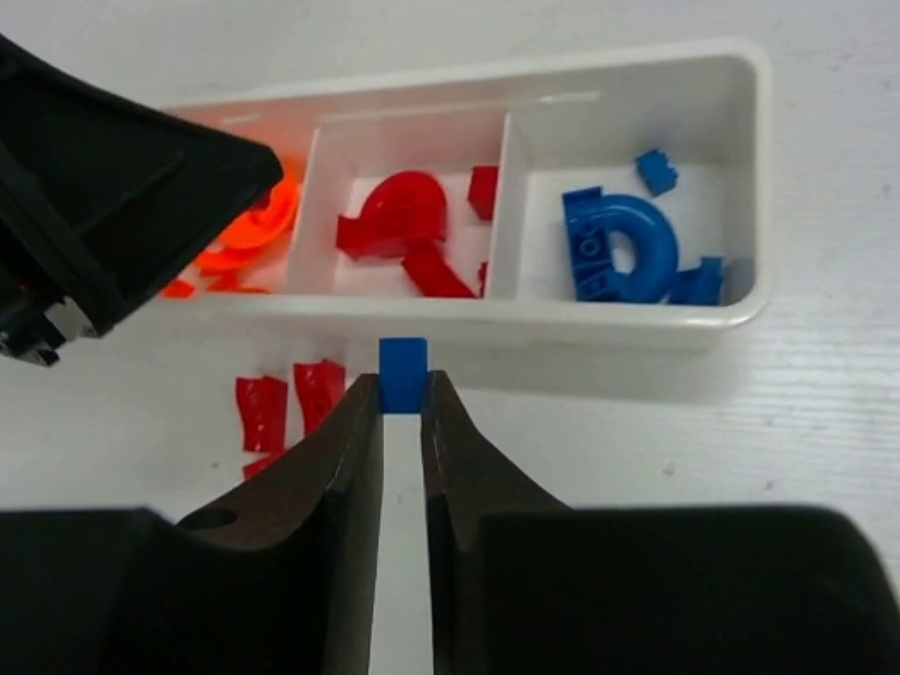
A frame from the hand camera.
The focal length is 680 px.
1. Toward which side of the frame must the small blue brick located at <403, 355> be moved to get to the white three-compartment tray located at <565, 123>? Say left or right.
Right.
2. does moving the white three-compartment tray located at <565, 123> to the small blue brick located at <403, 355> mean bringing it closer to the camera or farther from the camera?
Closer.
3. To get to the white three-compartment tray located at <565, 123>, does the small blue brick located at <403, 355> need to travel up or down in the frame?
Up.
